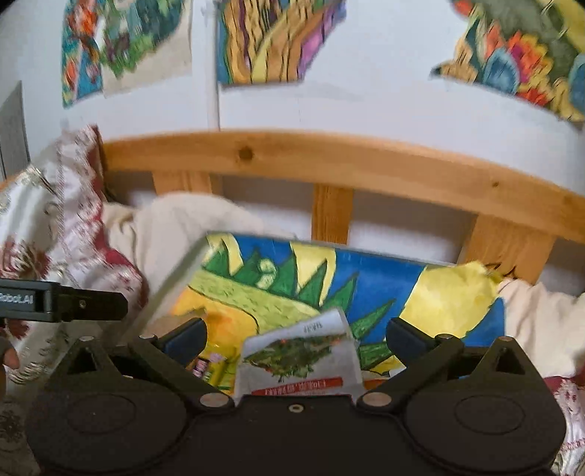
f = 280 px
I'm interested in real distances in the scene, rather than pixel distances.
Question: Give an estimate of the distance between point (198, 162) and point (456, 211). Tell me briefly.
Answer: 323 millimetres or so.

Question: How far back from the lens is point (378, 222)? Answer in a sentence.
Answer: Its depth is about 312 millimetres.

Question: depth from camera for point (456, 211)
Tell me briefly.
Answer: Estimated at 267 millimetres.

Question: Need to know the nearer one: point (412, 355) or point (288, 49). Answer in a sentence.
Answer: That would be point (412, 355).

